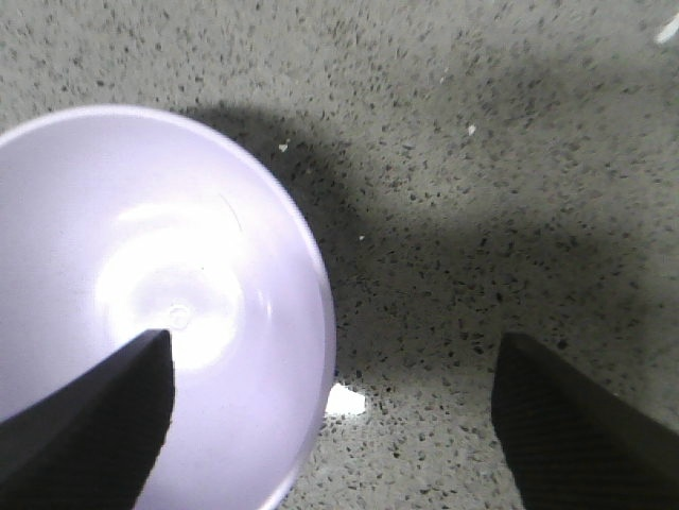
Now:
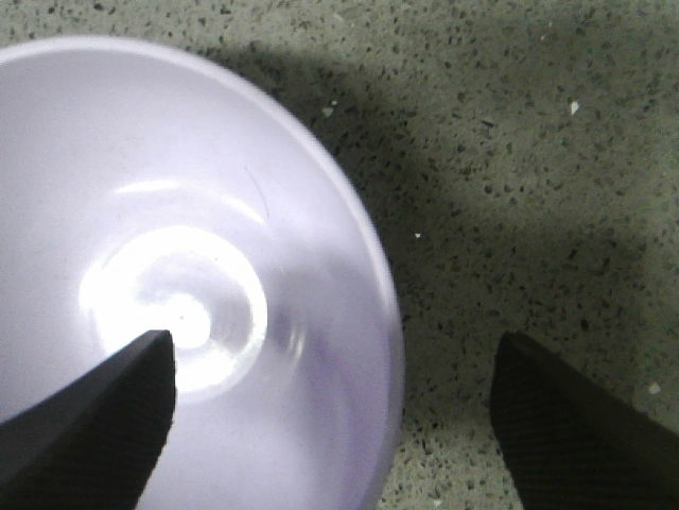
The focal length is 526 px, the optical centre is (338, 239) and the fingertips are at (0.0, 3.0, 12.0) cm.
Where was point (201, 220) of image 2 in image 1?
[188, 237]
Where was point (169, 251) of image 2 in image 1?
[164, 264]
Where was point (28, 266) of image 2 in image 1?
[53, 283]
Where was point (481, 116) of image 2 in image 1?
[401, 142]
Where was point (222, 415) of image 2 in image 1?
[212, 392]
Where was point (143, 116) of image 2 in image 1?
[137, 161]
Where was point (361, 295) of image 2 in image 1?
[309, 283]
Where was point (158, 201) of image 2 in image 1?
[154, 224]
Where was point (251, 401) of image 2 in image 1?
[234, 376]
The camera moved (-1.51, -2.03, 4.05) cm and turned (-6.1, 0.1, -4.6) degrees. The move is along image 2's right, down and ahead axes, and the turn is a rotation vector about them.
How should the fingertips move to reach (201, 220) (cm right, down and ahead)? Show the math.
In image 1: (188, 237)
Lens distortion: small
With the camera's turn undone = (188, 237) rotated by (6.1, -0.1, 4.6) degrees = (189, 169)
Parallax in y = 169 - 220 = -51 px
Pixels from centre = 169 - 239 = -70 px
Depth = (focal length × move down - pixels from centre × move ahead) / parallax = (526 × (-2.03) - (-70) × 4.05) / (-51) = (-1067.78 - (-283.5)) / (-51) = -784.28 / (-51) = 15.4 cm
Right of the camera = (x - centre x) × depth / focal length = (201 - 338) × 15.4 / 526 = -4.0 cm
Down from the camera = (y - centre y) × depth / focal length = (220 - 239) × 15.4 / 526 = -0.6 cm
Offset = (right, down, depth) - fingertips = (-4.0, -0.6, 15.4) - (0.0, 3.0, 12.0) = (-4.0, -3.6, 3.4) cm
Between the fingers? no
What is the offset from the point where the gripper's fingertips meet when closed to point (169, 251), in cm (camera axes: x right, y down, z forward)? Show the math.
In image 1: (164, 264)
Lens distortion: small
With the camera's turn undone = (164, 264) rotated by (6.1, -0.1, 4.6) degrees = (163, 194)
Parallax in y = 194 - 251 = -57 px
Pixels from centre = 194 - 239 = -45 px
Depth = (focal length × move down - pixels from centre × move ahead) / parallax = (526 × (-2.03) - (-45) × 4.05) / (-57) = (-1067.78 - (-182.25)) / (-57) = -885.53 / (-57) = 15.5 cm
Right of the camera = (x - centre x) × depth / focal length = (169 - 338) × 15.5 / 526 = -5.0 cm
Down from the camera = (y - centre y) × depth / focal length = (251 - 239) × 15.5 / 526 = 0.4 cm
Offset = (right, down, depth) - fingertips = (-5.0, 0.4, 15.5) - (0.0, 3.0, 12.0) = (-5.0, -2.6, 3.5) cm
Between the fingers? no
